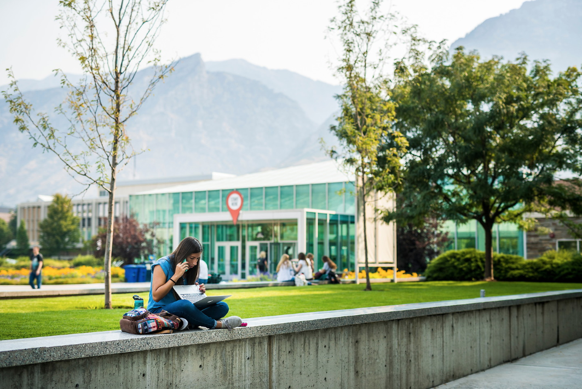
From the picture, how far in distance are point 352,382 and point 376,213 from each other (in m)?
19.4

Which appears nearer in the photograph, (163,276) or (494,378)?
(163,276)

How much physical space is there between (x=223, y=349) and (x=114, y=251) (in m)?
35.3

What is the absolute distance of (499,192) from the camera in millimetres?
23203

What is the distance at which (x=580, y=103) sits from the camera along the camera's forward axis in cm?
2438

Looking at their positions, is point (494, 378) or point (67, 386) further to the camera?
point (494, 378)

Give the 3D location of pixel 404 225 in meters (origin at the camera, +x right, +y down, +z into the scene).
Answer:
(4.97, 1.37, 25.05)

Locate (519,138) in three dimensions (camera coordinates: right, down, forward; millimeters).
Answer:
(9297, -2296, 23281)

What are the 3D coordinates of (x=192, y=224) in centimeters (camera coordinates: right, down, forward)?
(-570, 172, 3325)

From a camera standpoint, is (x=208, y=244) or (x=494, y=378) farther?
(x=208, y=244)

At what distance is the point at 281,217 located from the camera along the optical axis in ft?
97.2

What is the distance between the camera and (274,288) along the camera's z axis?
61.3 feet

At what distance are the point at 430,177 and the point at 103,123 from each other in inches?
643

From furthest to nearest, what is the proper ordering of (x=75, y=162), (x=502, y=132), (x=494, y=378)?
(x=502, y=132) → (x=75, y=162) → (x=494, y=378)

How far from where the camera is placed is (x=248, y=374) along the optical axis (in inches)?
227

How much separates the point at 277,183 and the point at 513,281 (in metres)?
14.9

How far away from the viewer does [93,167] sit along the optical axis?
1247 centimetres

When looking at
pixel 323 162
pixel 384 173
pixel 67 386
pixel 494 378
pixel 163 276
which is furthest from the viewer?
pixel 323 162

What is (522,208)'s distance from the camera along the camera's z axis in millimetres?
27922

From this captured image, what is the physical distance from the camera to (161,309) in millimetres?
5359

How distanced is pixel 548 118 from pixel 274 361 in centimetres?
2105

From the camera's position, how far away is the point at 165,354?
16.4ft

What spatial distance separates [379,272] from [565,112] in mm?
11039
